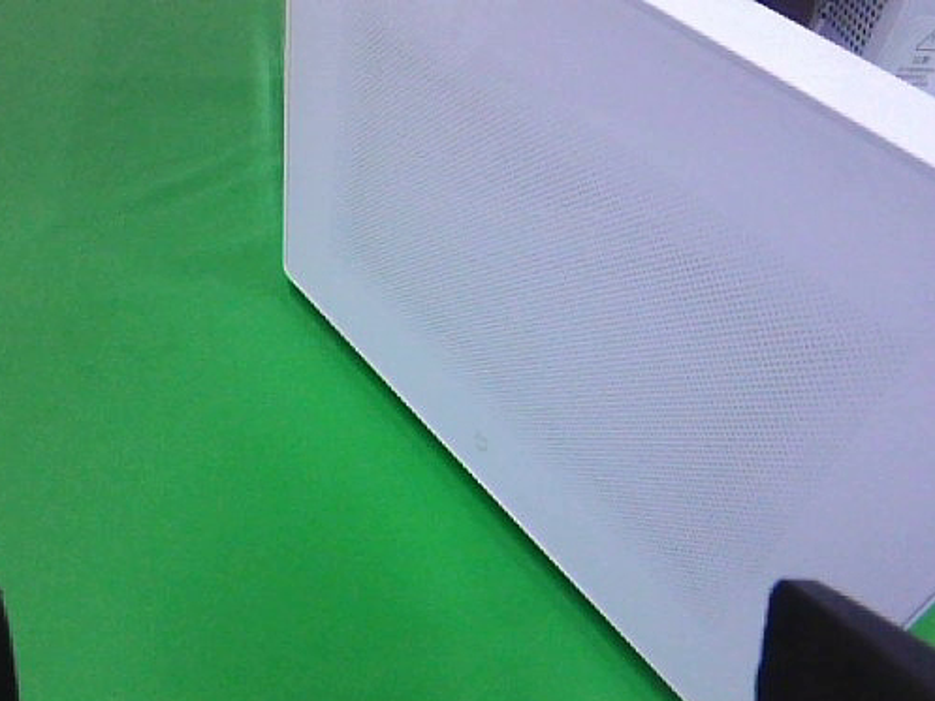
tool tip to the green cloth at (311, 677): 266 mm
